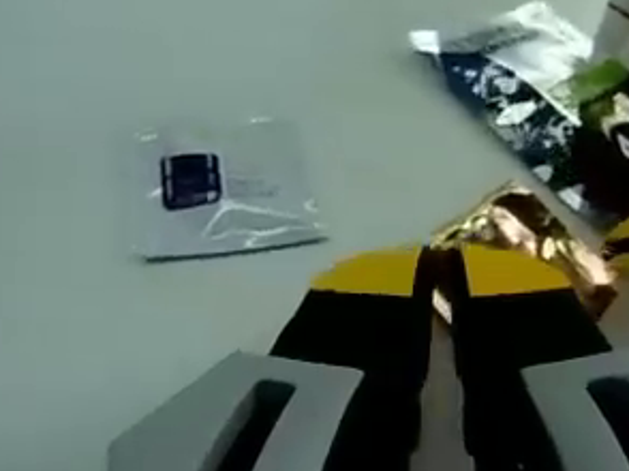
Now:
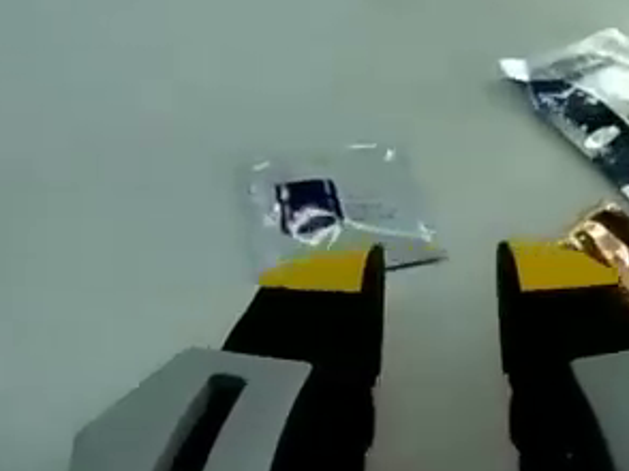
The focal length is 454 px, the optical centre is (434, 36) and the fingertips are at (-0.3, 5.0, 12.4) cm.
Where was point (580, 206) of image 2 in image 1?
[485, 188]
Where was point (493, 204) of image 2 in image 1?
[393, 184]
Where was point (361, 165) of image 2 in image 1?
[248, 139]
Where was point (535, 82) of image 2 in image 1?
[446, 55]
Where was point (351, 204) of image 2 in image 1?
[232, 180]
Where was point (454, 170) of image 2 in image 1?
[349, 146]
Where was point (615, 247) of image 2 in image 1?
[520, 233]
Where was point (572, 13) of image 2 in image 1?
out of view
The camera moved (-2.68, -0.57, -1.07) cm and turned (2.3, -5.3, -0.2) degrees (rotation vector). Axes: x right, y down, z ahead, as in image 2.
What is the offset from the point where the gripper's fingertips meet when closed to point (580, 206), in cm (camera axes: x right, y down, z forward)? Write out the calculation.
Same point in image 1: (485, 188)
Lens distortion: too large to triangulate
Depth ≈ 17.9 cm
Right of the camera ≈ 6.3 cm
Down from the camera ≈ 7.3 cm
Offset = (right, down, depth) - fingertips = (6.3, 7.3, 17.9) - (-0.3, 5.0, 12.4) = (6.6, 2.3, 5.5) cm
Would closing now pinch that exact spot? no
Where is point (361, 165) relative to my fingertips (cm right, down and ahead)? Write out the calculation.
Same point in image 1: (248, 139)
Lens distortion: too large to triangulate
Depth ≈ 17.8 cm
Right of the camera = (x - centre x) · depth / focal length = (361 - 434) · 17.8 / 454 = -2.9 cm
Down from the camera = (y - centre y) · depth / focal length = (165 - 36) · 17.8 / 454 = 5.1 cm
Offset = (right, down, depth) - fingertips = (-2.9, 5.1, 17.8) - (-0.3, 5.0, 12.4) = (-2.6, 0.1, 5.4) cm
Would closing now pinch that exact spot? no
